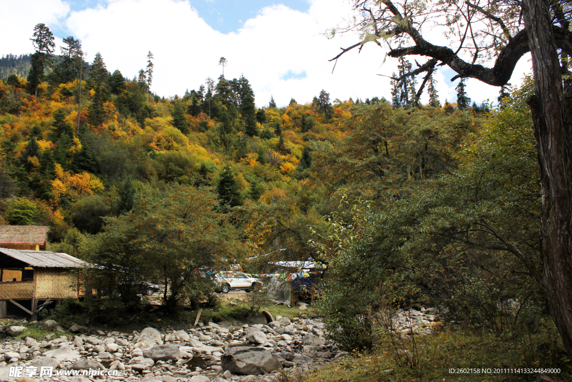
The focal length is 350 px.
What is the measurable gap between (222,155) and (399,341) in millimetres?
47959

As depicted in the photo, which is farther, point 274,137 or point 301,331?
point 274,137

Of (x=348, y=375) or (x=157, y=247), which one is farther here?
(x=157, y=247)

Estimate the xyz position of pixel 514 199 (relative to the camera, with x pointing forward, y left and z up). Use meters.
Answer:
(4.92, -3.22, -0.12)

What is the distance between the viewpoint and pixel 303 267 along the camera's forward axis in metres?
12.3

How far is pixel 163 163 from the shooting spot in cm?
4553

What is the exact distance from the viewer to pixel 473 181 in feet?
17.7

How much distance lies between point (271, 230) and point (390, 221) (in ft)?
27.5

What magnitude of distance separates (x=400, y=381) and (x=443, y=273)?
2260 millimetres

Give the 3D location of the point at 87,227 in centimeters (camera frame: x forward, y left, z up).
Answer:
(3319, 1877, -344)

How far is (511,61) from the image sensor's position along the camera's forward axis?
14.9ft

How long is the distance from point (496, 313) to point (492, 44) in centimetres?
511

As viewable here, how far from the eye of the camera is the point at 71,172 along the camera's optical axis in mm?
39156

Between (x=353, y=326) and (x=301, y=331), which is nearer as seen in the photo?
(x=353, y=326)

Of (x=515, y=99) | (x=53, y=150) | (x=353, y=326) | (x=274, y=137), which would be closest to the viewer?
(x=515, y=99)

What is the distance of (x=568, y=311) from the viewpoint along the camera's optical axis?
12.5 feet

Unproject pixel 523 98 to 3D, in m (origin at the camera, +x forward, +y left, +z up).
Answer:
(6.40, -4.34, 1.70)

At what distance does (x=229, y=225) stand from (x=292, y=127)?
1915 inches

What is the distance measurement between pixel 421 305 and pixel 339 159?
663 centimetres

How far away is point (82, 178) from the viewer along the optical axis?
37938mm

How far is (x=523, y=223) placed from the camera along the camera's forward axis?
516cm

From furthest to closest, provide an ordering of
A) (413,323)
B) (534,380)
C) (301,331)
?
(301,331)
(413,323)
(534,380)

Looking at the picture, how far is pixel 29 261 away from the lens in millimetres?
13562
